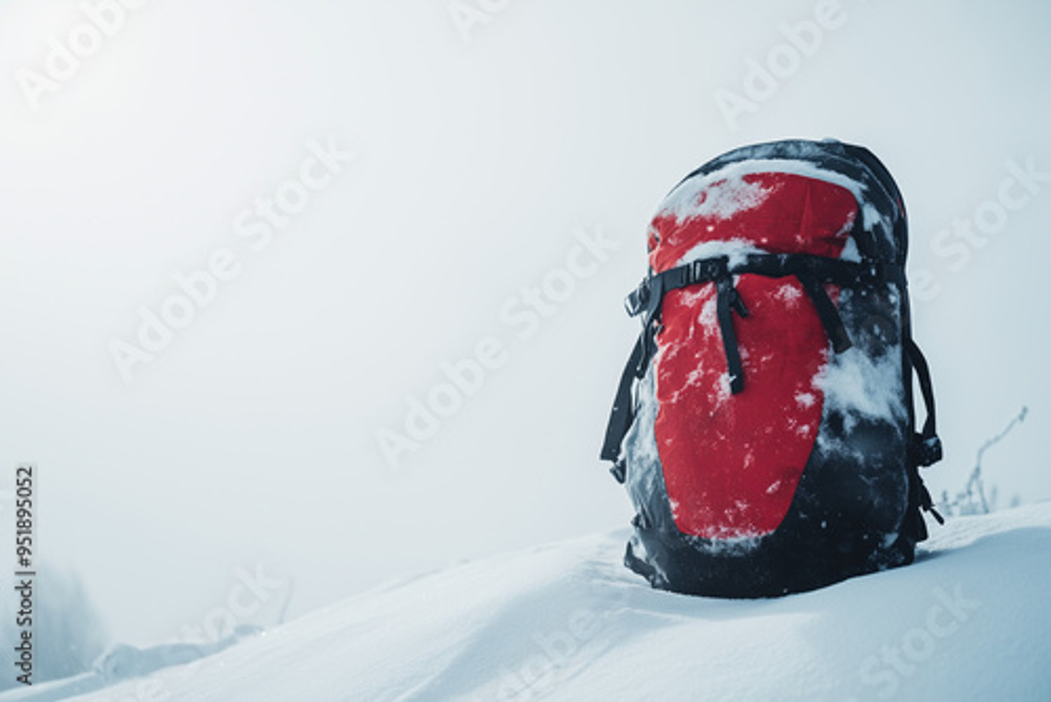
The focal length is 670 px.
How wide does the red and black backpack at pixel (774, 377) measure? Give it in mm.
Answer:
344 millimetres.
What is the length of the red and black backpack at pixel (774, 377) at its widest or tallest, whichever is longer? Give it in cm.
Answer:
51.7 centimetres.
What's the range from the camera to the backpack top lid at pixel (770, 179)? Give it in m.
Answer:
0.800 metres.
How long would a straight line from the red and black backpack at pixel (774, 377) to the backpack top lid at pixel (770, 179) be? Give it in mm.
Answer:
242 millimetres.
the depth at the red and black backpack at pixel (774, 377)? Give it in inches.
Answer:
29.1 inches.
